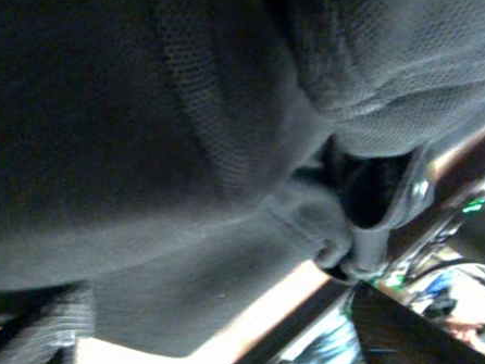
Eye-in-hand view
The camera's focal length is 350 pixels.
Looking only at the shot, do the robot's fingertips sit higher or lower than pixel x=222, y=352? higher
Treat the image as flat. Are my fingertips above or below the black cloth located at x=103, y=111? below
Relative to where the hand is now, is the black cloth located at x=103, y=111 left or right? left
